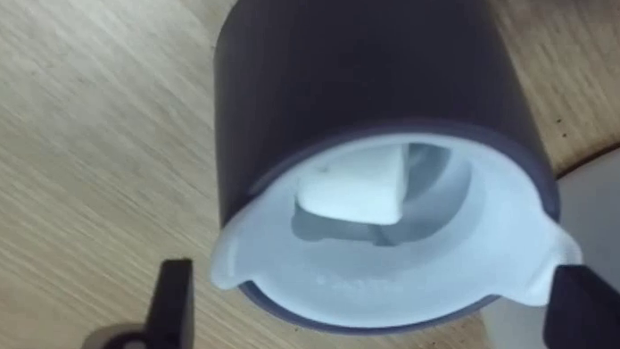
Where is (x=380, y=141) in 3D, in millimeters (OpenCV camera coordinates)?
(16, -7, 151)

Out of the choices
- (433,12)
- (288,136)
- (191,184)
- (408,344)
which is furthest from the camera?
(408,344)

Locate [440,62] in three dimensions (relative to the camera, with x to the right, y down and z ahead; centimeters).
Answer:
(3.2, -2.7, 16.5)

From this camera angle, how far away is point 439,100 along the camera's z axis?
0.511 ft

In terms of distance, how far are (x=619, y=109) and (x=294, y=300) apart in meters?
0.15

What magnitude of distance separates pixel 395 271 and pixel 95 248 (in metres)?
0.16

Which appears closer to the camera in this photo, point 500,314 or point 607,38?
point 607,38

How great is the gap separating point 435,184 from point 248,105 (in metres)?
0.06

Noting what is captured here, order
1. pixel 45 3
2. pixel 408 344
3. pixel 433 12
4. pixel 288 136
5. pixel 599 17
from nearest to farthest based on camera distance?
pixel 288 136 < pixel 433 12 < pixel 45 3 < pixel 599 17 < pixel 408 344

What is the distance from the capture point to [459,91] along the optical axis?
0.16m

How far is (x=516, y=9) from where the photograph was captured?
223 mm

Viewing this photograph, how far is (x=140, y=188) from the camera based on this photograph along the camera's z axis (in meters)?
0.27

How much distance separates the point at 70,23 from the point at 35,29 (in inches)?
0.49

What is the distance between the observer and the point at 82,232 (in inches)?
11.17

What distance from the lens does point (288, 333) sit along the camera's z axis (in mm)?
350

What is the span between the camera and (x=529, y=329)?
0.26m

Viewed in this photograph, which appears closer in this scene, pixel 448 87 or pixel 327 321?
pixel 448 87

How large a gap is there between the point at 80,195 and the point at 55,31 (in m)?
0.08

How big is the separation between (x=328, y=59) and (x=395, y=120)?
0.03 metres

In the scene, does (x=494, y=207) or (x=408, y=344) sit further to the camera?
(x=408, y=344)

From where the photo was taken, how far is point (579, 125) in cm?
26.0

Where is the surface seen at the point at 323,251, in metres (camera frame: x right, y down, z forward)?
(0.004, 0.023, 0.198)

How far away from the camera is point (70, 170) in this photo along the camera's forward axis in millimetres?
257
